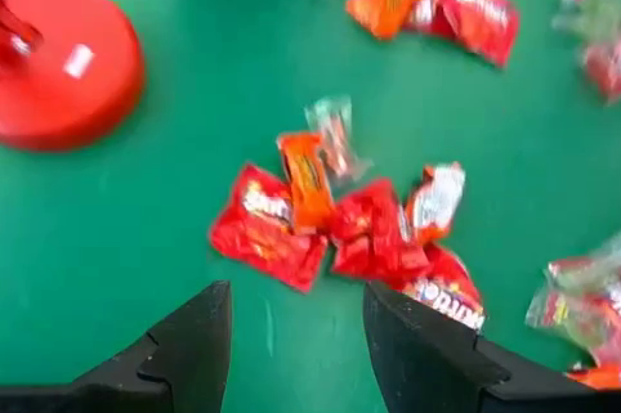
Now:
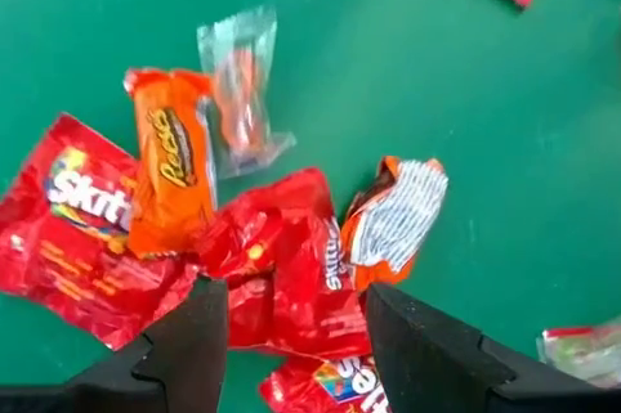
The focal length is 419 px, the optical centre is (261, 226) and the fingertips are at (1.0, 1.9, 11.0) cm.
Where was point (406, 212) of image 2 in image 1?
[442, 195]
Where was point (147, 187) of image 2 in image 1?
[296, 196]
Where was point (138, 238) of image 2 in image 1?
[295, 223]
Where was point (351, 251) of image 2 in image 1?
[413, 220]
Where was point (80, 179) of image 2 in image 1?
[260, 196]
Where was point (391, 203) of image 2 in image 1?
[432, 191]
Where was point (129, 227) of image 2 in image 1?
[289, 218]
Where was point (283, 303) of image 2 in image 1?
[379, 249]
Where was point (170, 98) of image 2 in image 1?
[301, 149]
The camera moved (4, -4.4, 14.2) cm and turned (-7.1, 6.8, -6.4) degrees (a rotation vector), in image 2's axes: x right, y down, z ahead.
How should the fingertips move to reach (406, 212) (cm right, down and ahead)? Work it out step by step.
In image 1: (442, 195)
Lens distortion: small
Without the rotation = (442, 195) rotated by (7.1, -6.8, 6.4) degrees = (393, 162)
Parallax in y = 162 − 212 = -50 px
Pixels from centre = 162 − 226 = -64 px
Depth = (focal length × move down − pixels from centre × move ahead) ÷ parallax = (419 × (-4.4) − (-64) × 14.2) ÷ (-50) = (-1843.6 − (-908.8)) ÷ (-50) = -934.8 ÷ (-50) = 18.7 cm
Right of the camera = (x − centre x) × depth ÷ focal length = (406 − 261) × 18.7 ÷ 419 = 6.5 cm
Down from the camera = (y − centre y) × depth ÷ focal length = (212 − 226) × 18.7 ÷ 419 = -0.6 cm
From the fingertips = (right, down, depth) − fingertips = (6.5, -0.6, 18.7) − (1.0, 1.9, 11.0) = (5.5, -2.5, 7.7) cm
Would closing now pinch that exact spot? no
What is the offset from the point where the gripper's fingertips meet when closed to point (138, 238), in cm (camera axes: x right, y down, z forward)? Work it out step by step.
In image 1: (295, 223)
Lens distortion: small
Without the rotation = (295, 223) rotated by (7.1, -6.8, 6.4) degrees = (248, 172)
Parallax in x = 248 − 138 = 110 px
Pixels from centre = 248 − 261 = -13 px
Depth = (focal length × move right − pixels from centre × move ahead) ÷ parallax = (419 × 4 − (-13) × 14.2) ÷ 110 = (1676 − (-184.6)) ÷ 110 = 1860.6 ÷ 110 = 16.9 cm
Right of the camera = (x − centre x) × depth ÷ focal length = (138 − 261) × 16.9 ÷ 419 = -5.0 cm
Down from the camera = (y − centre y) × depth ÷ focal length = (238 − 226) × 16.9 ÷ 419 = 0.5 cm
From the fingertips = (right, down, depth) − fingertips = (-5.0, 0.5, 16.9) − (1.0, 1.9, 11.0) = (-6.0, -1.4, 5.9) cm
Would closing now pinch that exact spot? no
